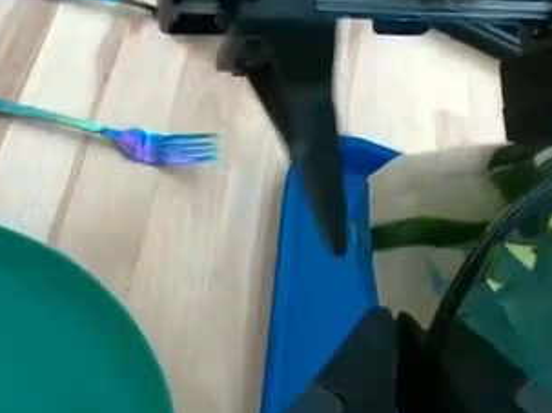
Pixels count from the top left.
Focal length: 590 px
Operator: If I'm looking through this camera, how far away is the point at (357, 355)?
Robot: The point at (357, 355) sits about 3.2 inches away.
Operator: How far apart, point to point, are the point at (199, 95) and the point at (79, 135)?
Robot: My estimate is 3.7 inches.
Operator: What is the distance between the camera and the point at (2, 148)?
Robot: Roughly 14.3 inches from the viewpoint.
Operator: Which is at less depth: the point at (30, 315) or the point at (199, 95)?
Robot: Should be the point at (30, 315).
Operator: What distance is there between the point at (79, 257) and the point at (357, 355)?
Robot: Just about 11.6 inches.
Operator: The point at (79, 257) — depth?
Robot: It's about 13.8 inches away.
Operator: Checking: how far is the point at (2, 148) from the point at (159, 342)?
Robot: Close to 5.8 inches.
